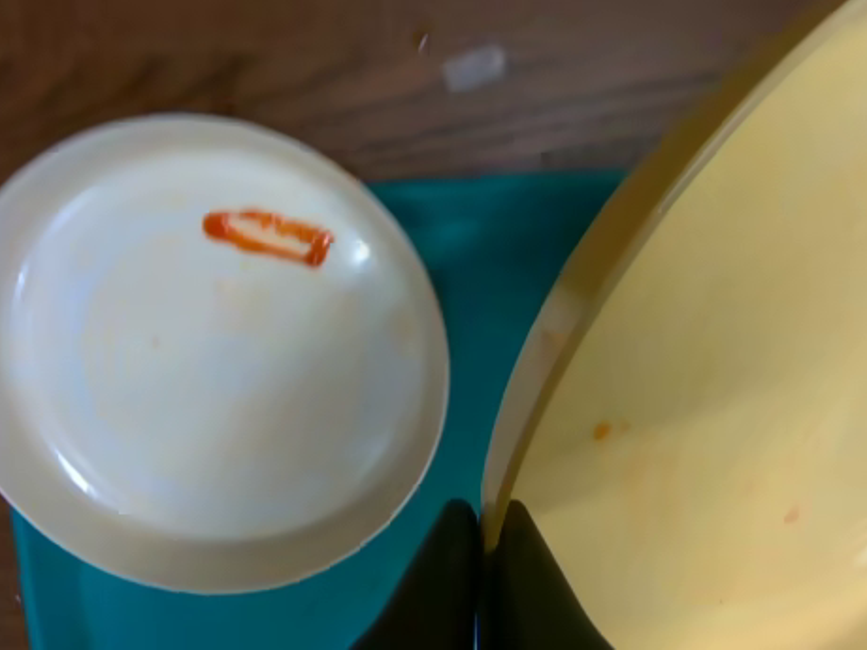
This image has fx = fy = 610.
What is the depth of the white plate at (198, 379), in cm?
24.8
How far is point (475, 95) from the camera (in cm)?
25.5
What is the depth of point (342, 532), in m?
0.26
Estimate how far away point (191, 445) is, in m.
0.26
